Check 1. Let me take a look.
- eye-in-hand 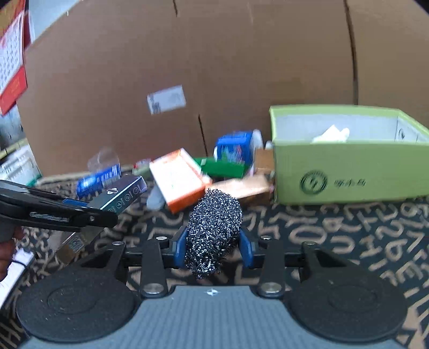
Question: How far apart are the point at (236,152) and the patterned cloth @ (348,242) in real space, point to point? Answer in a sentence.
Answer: They're about 21.5 cm apart.

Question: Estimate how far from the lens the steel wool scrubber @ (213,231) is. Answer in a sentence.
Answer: I'd say 12.7 cm.

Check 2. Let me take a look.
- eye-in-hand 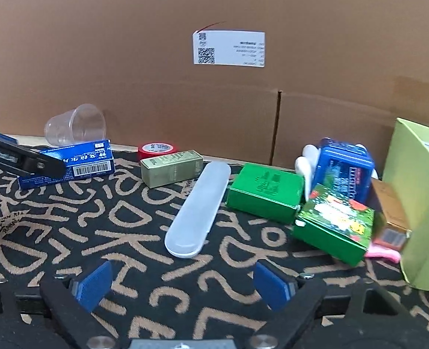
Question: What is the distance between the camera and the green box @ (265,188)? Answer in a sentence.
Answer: I'd say 25.0 cm.

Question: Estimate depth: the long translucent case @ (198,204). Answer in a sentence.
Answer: I'd say 23.8 cm.

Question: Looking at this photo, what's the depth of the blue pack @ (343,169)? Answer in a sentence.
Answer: The depth is 23.6 cm.

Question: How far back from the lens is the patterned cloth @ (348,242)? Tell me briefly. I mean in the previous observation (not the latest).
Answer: Depth: 17.3 cm.

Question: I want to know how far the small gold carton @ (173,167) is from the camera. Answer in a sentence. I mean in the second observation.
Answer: The camera is 27.6 cm from the small gold carton @ (173,167).

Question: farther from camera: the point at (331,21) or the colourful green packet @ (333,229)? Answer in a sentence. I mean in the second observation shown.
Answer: I think the point at (331,21).

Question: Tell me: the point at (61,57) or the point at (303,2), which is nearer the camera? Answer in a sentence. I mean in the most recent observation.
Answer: I'd say the point at (303,2).

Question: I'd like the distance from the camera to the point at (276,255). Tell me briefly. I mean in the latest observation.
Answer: 20.1 cm.

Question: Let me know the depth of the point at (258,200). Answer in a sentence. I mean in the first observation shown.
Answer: It's about 25.8 cm away.

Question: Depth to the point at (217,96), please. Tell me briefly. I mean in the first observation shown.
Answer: 36.7 cm, roughly.

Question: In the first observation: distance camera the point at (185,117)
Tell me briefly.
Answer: Around 40.0 cm.

